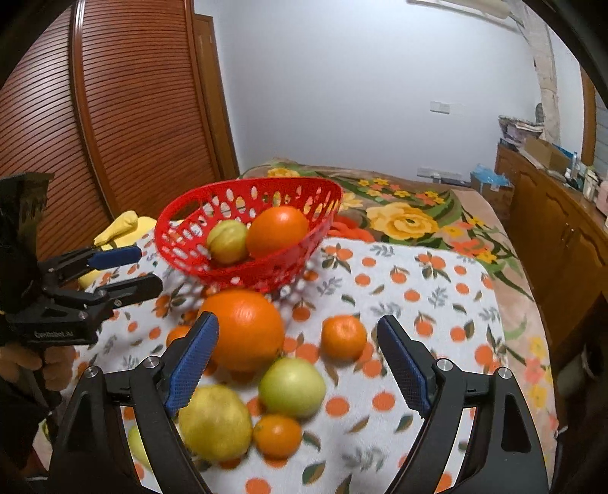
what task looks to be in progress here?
sorting fruit with a basket
At what distance from the camera does the surface at (x=404, y=78) appear (centimetres)?
In this image, the depth of the surface at (x=404, y=78) is roughly 134.1 centimetres.
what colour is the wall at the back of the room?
The back wall is white.
Now find how far the spot at (x=343, y=337) is from the yellow-green fruit at (x=215, y=421). Use centimetres.
The distance from the yellow-green fruit at (x=215, y=421) to the spot at (x=343, y=337) is 12.8 centimetres.
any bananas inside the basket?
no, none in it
